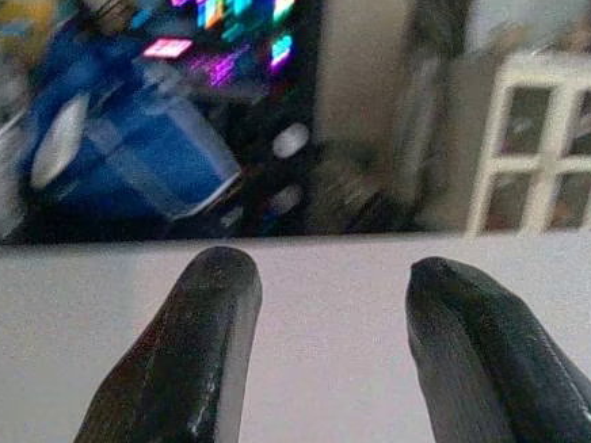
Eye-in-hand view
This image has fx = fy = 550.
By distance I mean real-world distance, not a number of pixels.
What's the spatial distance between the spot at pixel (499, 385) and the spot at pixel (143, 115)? Approximately 77.8 cm.
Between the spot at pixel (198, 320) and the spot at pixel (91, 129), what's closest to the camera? The spot at pixel (198, 320).
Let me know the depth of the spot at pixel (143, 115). Approximately 78.4 cm.
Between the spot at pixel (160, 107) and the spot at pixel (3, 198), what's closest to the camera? The spot at pixel (3, 198).
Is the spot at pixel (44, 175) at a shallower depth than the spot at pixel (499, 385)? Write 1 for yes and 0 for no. 0
